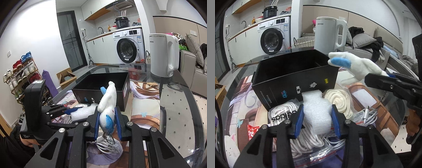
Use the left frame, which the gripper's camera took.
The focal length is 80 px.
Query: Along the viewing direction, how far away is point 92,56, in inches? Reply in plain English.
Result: In camera coordinates, point 92,56 has a depth of 90.8 inches.
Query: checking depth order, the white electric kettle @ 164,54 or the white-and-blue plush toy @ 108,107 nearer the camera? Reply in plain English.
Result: In the depth comparison of the white electric kettle @ 164,54 and the white-and-blue plush toy @ 108,107, the closer one is the white-and-blue plush toy.
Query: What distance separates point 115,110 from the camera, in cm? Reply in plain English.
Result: The z-distance from the camera to point 115,110 is 10.8 centimeters.
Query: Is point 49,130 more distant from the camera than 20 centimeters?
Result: No
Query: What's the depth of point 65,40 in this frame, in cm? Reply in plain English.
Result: Point 65,40 appears at a camera distance of 174.7 centimeters.
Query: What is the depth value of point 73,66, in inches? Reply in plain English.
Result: In this image, the depth of point 73,66 is roughly 87.7 inches.
